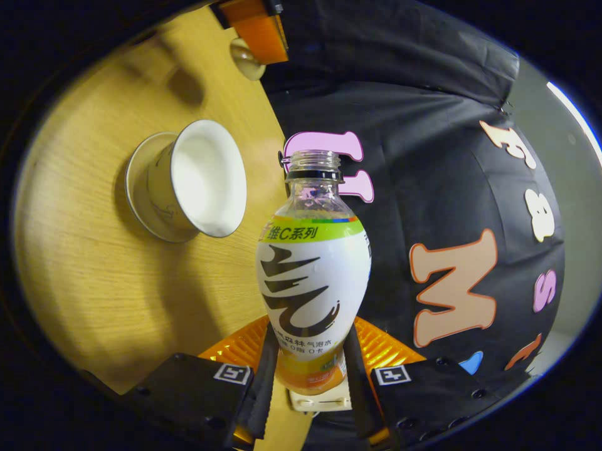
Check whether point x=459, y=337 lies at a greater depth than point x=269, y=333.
Yep
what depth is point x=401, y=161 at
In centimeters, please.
58.0 cm
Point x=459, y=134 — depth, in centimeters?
52.1 cm
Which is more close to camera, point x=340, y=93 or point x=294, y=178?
Point x=294, y=178
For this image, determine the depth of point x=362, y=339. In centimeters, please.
9.2 cm
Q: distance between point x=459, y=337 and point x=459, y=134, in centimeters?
84.7 cm
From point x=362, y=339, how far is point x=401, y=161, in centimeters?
66.0 cm
